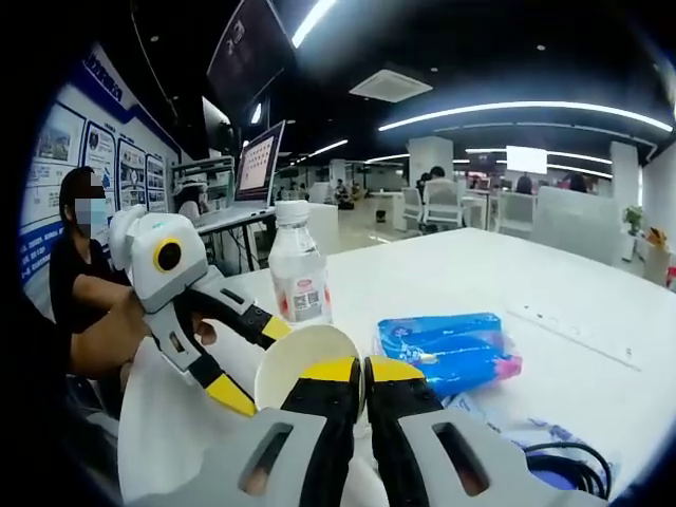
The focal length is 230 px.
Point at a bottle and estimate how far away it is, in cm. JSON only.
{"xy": [297, 261], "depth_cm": 19.9}
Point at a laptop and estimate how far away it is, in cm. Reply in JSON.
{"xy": [257, 161], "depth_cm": 58.4}
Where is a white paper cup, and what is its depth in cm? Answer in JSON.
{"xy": [308, 345], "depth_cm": 14.2}
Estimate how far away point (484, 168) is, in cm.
282.5
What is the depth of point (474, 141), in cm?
396.9
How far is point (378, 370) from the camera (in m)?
0.093
